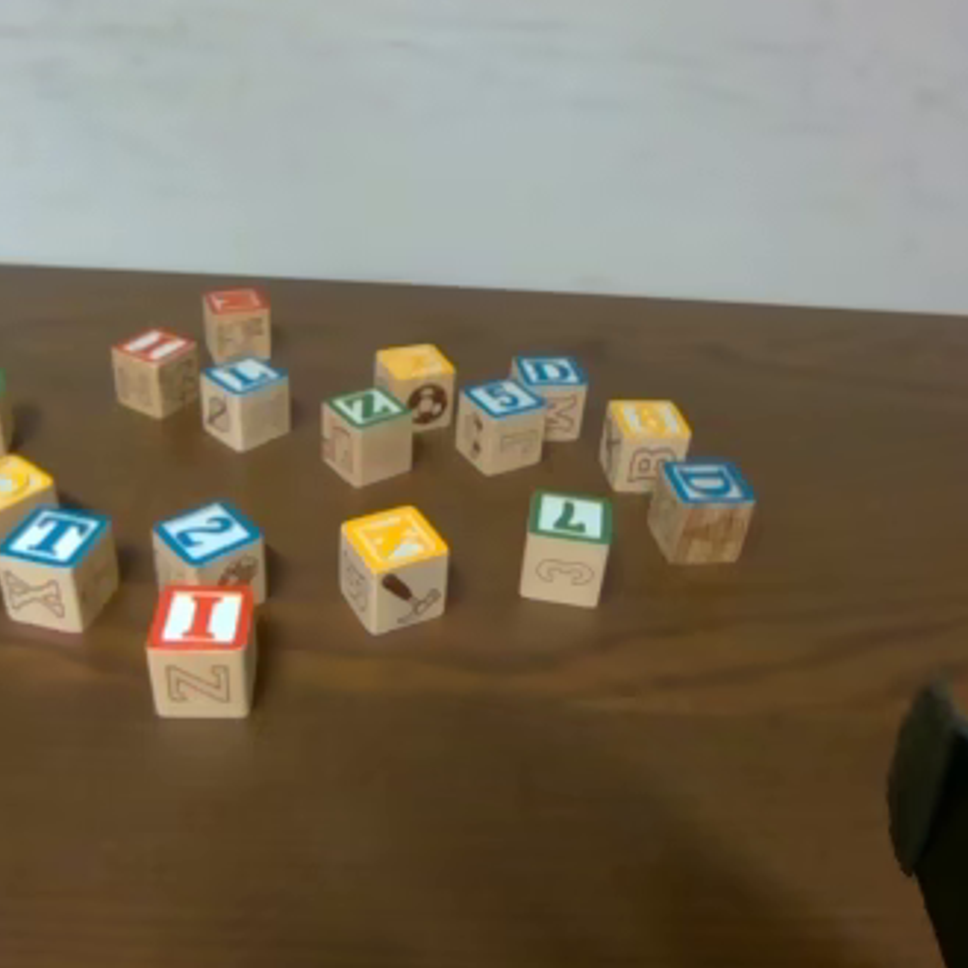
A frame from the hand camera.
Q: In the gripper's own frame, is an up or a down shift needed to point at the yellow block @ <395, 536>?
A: down
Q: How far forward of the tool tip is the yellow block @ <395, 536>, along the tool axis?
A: 23 centimetres
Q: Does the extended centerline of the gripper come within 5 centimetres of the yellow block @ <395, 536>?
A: no
